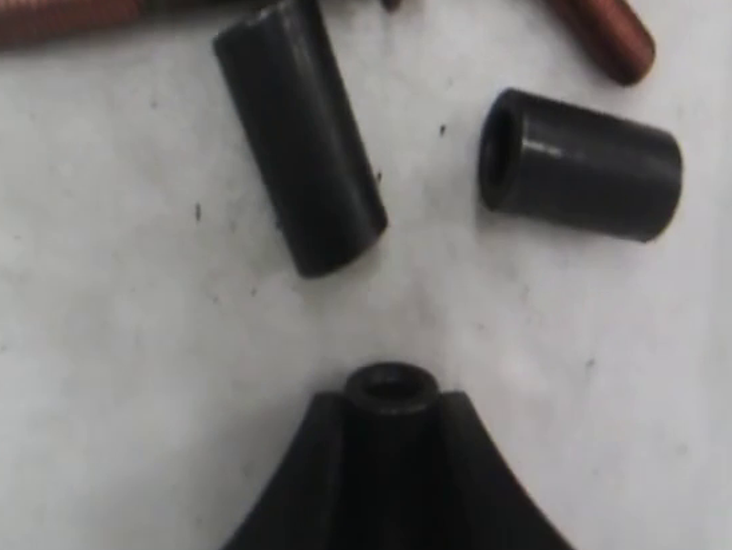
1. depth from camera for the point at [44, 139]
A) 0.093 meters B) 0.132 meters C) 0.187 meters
A
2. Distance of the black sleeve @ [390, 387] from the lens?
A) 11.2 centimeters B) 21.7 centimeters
A
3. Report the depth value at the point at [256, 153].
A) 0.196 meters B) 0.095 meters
B
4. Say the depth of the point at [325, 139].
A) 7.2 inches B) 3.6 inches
B
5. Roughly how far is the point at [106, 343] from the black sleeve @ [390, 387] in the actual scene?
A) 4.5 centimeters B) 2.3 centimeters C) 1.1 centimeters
A
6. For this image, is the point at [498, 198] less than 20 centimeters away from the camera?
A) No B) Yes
B
